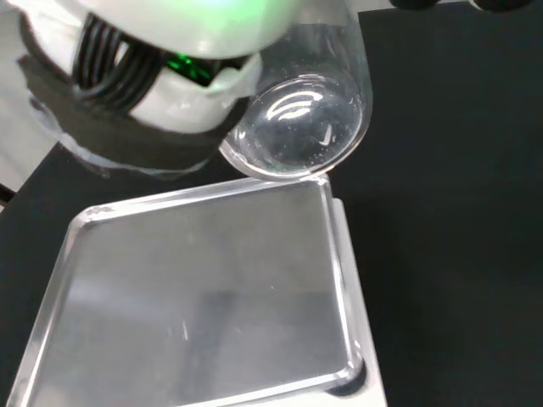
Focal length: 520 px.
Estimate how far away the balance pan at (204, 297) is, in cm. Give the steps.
Actual size ≈ 19.3 cm
Edges: (37, 319), (349, 276)
Size in the image = √((349 - 37)² + (319 - 276)²) = 315 px
Depth = focal length · actual size / size in the image = 520 · 19.3 / 315 = 31.9 cm
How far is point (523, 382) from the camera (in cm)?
30.3
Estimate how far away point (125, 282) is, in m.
0.330
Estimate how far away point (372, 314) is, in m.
0.354
